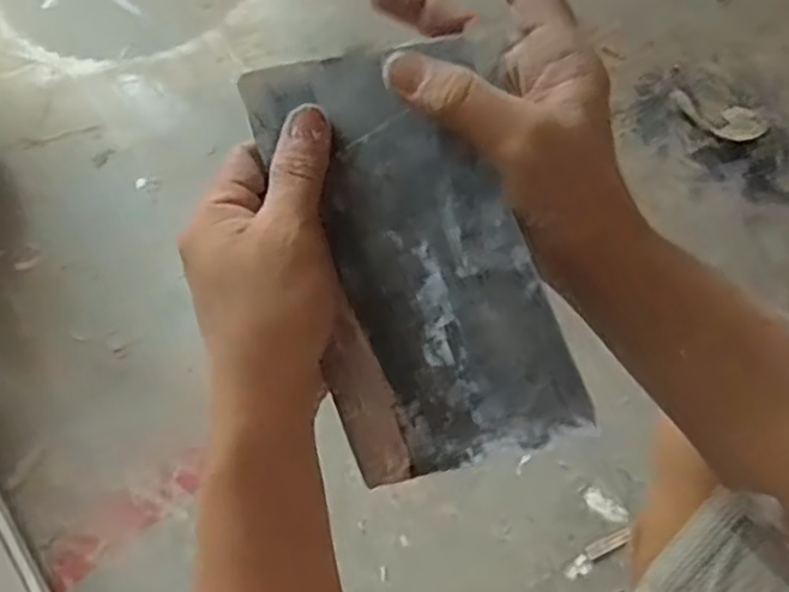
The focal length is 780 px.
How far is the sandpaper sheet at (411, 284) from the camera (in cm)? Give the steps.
Edges: (362, 48), (459, 467)
True size ≈ 17.1 cm
Size in the image = √((459 - 362)² + (467 - 48)²) = 430 px
Distance from the camera = focal length × true size / size in the image = 780 × 17.1 / 430 = 31.0 cm
